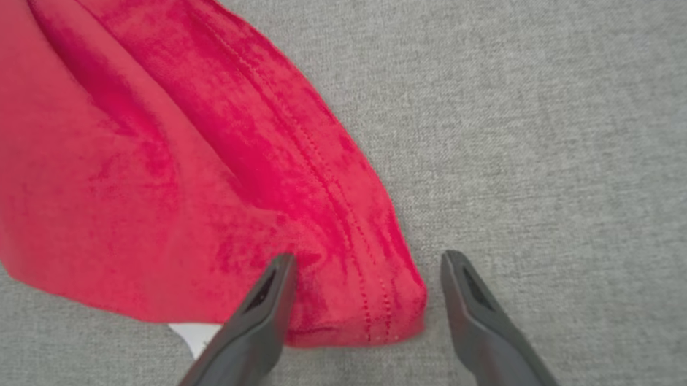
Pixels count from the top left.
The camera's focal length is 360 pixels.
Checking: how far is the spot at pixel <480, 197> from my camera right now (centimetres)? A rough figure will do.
11 centimetres
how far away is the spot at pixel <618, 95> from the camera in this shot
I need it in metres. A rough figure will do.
0.11 metres
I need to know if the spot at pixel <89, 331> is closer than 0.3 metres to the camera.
yes
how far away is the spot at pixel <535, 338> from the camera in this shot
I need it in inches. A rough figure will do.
3 inches
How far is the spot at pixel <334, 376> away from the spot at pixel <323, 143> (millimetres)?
73 millimetres
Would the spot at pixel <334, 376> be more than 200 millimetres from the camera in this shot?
no
